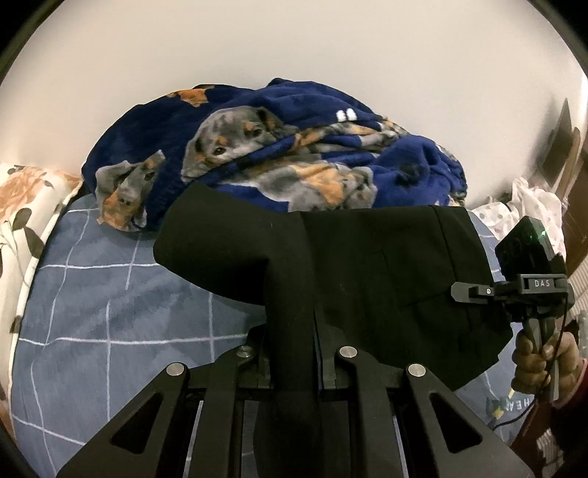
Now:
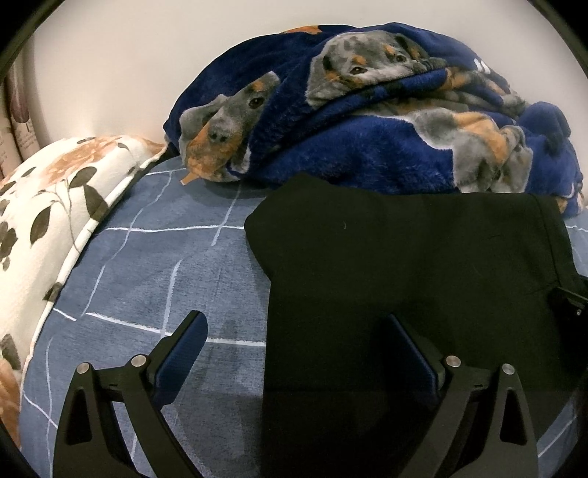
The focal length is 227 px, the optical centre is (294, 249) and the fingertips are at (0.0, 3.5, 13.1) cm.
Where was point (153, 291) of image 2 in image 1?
[98, 316]
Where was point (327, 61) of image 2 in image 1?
[198, 143]
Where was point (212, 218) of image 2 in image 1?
[125, 257]
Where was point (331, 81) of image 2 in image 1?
[198, 162]
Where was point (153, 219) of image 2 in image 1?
[82, 257]
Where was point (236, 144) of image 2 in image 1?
[137, 206]
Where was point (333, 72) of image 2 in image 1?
[201, 154]
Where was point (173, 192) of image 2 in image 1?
[93, 231]
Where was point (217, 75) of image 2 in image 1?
[122, 138]
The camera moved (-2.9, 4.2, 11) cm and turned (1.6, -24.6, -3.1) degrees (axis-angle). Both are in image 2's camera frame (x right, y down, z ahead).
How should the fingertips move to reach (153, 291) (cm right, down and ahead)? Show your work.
Match in image 1: (98, 316)
Lens distortion: too large to triangulate
Depth by eye ≈ 14.8 cm
Right of the camera ≈ -10.9 cm
Down from the camera ≈ 3.2 cm
Offset = (right, down, depth) − fingertips = (-10.9, 3.2, 14.8) − (0.0, 3.5, 13.1) = (-10.9, -0.3, 1.7) cm
Is that point where the fingertips would close? no
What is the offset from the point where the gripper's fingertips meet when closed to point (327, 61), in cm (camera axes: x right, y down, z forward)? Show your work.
Match in image 1: (198, 143)
Lens distortion: too large to triangulate
Depth by eye ≈ 14.1 cm
Right of the camera ≈ 2.8 cm
Down from the camera ≈ -15.8 cm
Offset = (right, down, depth) − fingertips = (2.8, -15.8, 14.1) − (0.0, 3.5, 13.1) = (2.8, -19.3, 1.0) cm
Is that point where the fingertips would close? no
